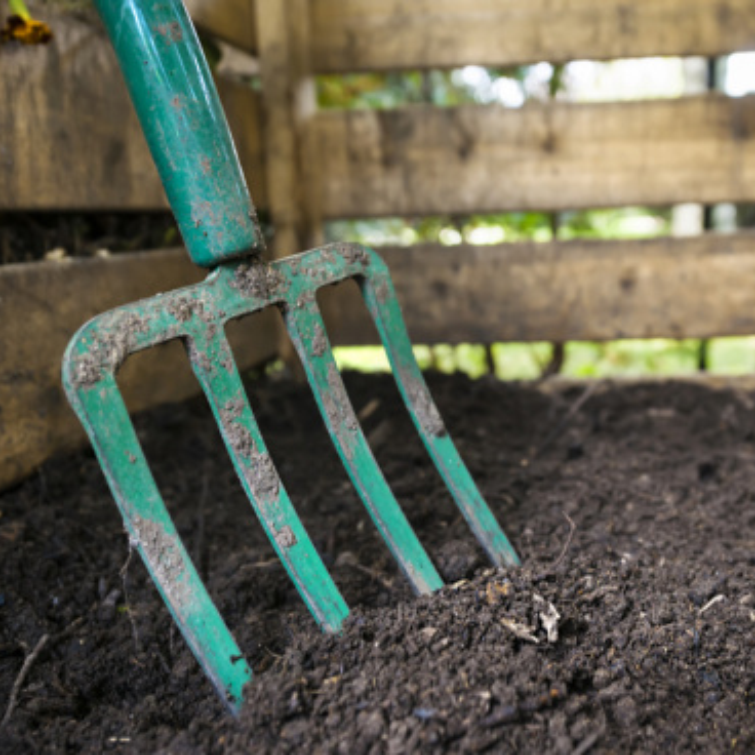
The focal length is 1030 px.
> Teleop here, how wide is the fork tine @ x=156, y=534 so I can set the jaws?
About 0.9 inches.
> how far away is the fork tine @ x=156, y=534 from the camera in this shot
About 22.5 inches.
